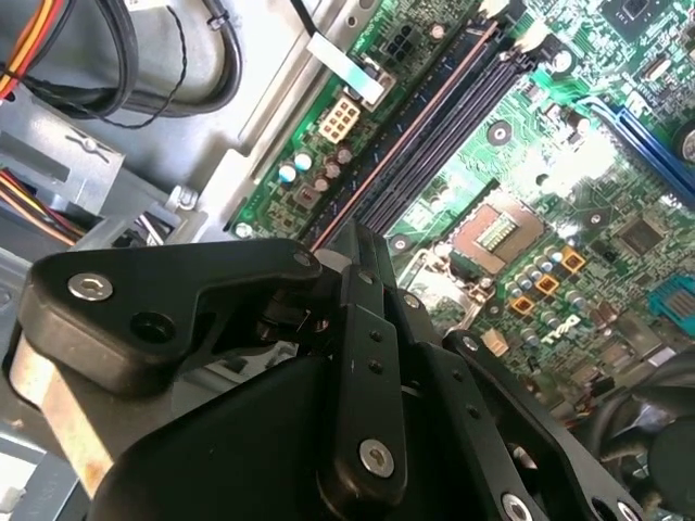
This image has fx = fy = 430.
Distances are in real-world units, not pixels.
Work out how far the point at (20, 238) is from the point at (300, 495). 210 millimeters.
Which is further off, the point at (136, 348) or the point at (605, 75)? The point at (605, 75).
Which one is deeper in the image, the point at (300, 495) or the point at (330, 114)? The point at (330, 114).
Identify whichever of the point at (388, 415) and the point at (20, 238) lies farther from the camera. The point at (20, 238).
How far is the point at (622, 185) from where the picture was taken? 219 millimeters.
